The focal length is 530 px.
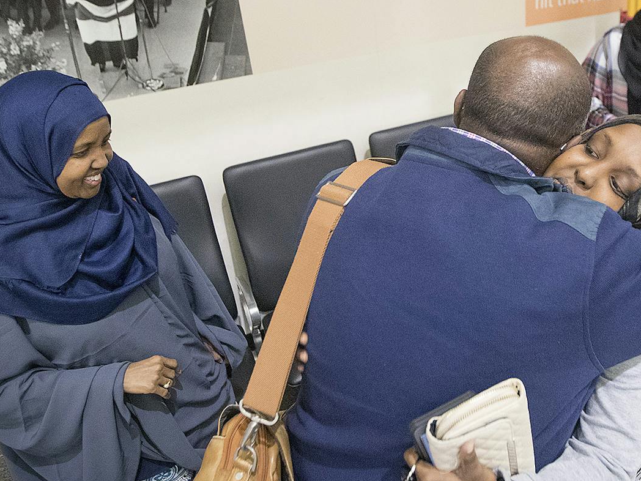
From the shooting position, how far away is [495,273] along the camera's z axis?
0.62 m

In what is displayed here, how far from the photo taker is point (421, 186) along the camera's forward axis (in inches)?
27.2

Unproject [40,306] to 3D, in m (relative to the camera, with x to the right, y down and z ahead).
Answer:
(-0.59, 0.14, 1.10)

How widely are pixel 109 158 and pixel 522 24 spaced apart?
2.36 m

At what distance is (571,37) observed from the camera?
2909 mm

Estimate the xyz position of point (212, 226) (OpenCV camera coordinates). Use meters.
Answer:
(-0.46, -0.06, 2.23)

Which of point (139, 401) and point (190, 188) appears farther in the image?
point (190, 188)

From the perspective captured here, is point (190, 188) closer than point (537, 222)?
No

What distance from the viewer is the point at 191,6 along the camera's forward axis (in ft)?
6.95

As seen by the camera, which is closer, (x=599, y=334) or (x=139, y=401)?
(x=599, y=334)

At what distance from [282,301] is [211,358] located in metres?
0.69

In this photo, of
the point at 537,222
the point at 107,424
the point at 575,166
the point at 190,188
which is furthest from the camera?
the point at 190,188

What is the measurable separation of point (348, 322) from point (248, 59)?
72.7 inches

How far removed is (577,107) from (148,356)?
1.04m

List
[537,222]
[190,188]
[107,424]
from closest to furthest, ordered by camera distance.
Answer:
[537,222] → [107,424] → [190,188]

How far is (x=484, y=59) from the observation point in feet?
2.68

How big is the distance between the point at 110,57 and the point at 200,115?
425 millimetres

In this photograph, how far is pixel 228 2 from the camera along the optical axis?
2.17 metres

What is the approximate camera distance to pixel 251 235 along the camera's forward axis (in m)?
2.28

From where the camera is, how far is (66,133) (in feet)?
3.59

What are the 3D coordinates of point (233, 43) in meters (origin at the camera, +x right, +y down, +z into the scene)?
(-0.37, -0.84, 2.24)

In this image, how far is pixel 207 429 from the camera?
1388mm

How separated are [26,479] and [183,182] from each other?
126cm
